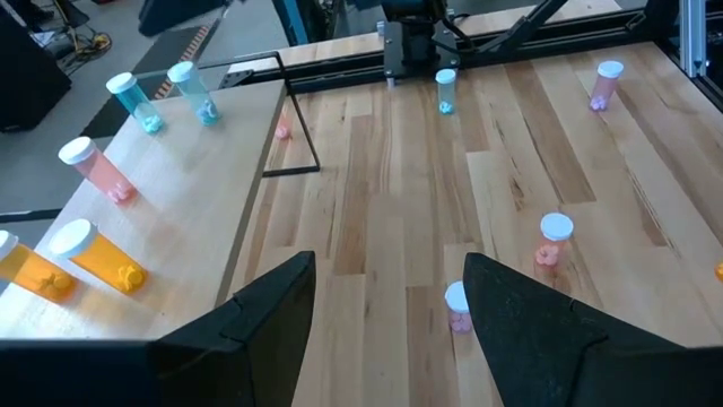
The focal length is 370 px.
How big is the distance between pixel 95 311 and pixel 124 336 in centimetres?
3.9

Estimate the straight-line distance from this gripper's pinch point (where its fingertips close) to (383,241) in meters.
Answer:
0.322

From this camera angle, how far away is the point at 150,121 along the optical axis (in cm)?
39.8

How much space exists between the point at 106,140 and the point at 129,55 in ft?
3.828

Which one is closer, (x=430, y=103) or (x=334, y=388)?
(x=334, y=388)

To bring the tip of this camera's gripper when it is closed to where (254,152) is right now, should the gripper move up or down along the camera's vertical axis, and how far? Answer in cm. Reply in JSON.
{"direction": "up", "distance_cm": 7.0}

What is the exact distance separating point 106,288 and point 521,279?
0.300 m

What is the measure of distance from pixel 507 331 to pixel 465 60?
0.602 meters

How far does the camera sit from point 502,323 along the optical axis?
0.278 feet

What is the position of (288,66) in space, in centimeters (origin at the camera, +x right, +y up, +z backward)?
(-14.3, 26.7, -69.4)

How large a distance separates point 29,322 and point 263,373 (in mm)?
312

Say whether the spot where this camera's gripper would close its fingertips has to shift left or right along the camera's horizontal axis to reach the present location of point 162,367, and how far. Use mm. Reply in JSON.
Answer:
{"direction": "left", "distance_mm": 30}

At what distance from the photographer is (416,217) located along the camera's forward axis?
442mm

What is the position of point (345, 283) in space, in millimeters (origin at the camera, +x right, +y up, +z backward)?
(-21, -85, -406)

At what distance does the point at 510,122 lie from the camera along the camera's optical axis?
513 millimetres

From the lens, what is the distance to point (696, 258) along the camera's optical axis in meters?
0.348

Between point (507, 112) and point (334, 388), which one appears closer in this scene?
point (334, 388)

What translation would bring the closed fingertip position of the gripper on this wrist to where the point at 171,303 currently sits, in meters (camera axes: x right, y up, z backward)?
(-0.144, -0.048, -0.144)

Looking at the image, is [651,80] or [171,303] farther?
[651,80]

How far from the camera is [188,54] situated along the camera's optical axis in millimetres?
2790

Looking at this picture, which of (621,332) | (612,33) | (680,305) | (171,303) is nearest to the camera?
(621,332)

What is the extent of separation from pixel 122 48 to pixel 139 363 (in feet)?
13.043

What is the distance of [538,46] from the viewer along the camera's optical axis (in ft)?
1.905

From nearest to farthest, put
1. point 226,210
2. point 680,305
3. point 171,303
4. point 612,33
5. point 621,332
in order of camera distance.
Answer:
point 621,332 < point 171,303 < point 226,210 < point 680,305 < point 612,33

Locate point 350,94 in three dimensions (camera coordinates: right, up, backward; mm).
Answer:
(-22, 193, -630)

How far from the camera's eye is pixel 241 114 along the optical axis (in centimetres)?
38.9

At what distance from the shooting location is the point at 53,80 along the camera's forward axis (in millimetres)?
2681
